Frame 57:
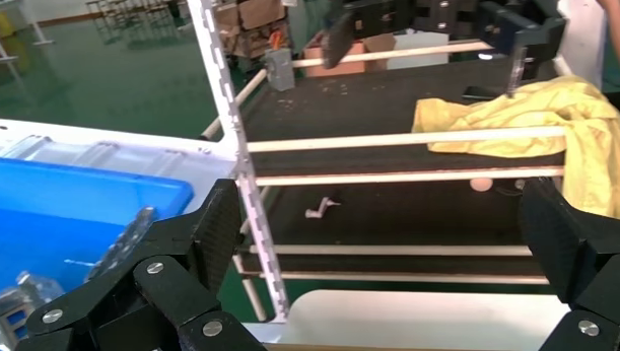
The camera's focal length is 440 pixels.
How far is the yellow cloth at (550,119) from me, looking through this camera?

Approximately 1.12 meters

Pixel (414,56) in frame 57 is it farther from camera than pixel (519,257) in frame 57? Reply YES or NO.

YES

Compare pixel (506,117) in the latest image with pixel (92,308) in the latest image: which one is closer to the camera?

Pixel (92,308) in the latest image

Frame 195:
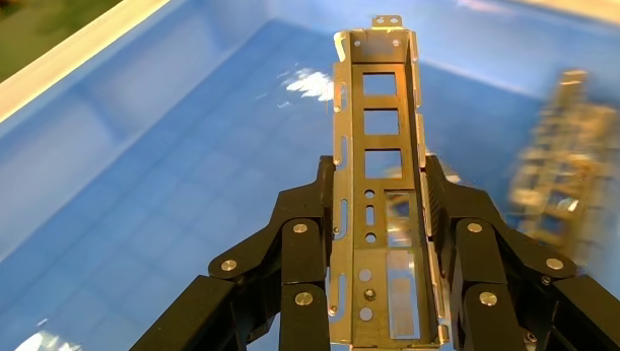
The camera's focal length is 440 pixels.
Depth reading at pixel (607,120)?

Approximately 0.26 meters

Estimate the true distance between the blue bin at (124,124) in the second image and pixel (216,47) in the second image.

Approximately 0.11 meters

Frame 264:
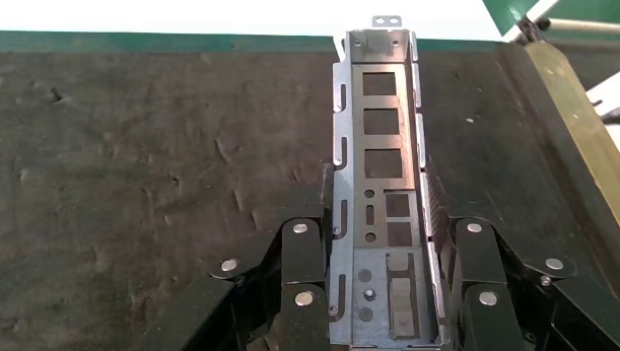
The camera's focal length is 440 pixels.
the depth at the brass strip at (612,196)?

Approximately 0.28 meters

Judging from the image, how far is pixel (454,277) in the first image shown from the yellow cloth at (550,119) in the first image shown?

Approximately 0.62 meters

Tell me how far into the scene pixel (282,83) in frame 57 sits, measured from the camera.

Approximately 1.75 meters

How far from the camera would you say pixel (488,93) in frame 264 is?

Approximately 0.29 meters

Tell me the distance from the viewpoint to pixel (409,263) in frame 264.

Approximately 0.14 meters

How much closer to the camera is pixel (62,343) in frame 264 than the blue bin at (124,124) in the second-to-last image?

0.21 meters

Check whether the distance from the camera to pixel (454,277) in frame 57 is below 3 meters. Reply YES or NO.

YES

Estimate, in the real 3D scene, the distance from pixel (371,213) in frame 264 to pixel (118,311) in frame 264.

Approximately 0.10 meters

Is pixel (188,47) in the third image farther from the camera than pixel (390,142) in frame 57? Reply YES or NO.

NO

